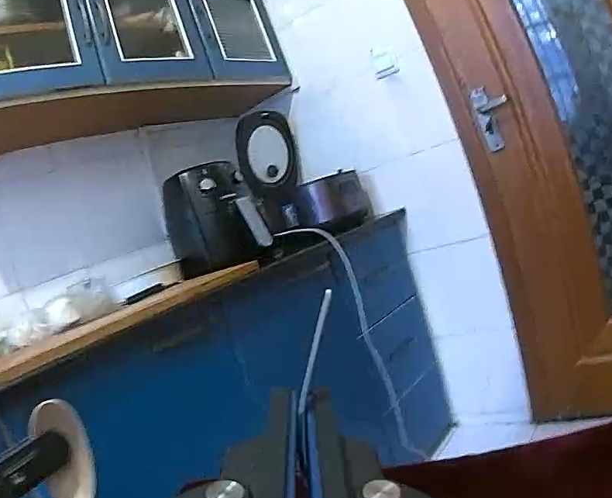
What's the spatial distance between the surface at <100, 438> and the surface at <199, 125>? Tell me briefly.
They're about 119.8cm apart.

Could you figure out which of the surface at <199, 125> and the surface at <100, 438> is farther away? Tell me briefly.
It would be the surface at <199, 125>.

What is the Euclidean distance between the surface at <593, 94> and the surface at <362, 306>? Tell me briefly.
~85.5cm

Find the distance between the surface at <594, 454> and the camera. Tell me briefly.
Close to 32.2cm.

Any idea how far the surface at <211, 257> is from the surface at <379, 243>? Tell me briefly.
I'd say 50.1cm.

For my depth test, please say which of the surface at <211, 257> and the surface at <379, 243> is the farther object. Tell me briefly.
Probably the surface at <379, 243>.

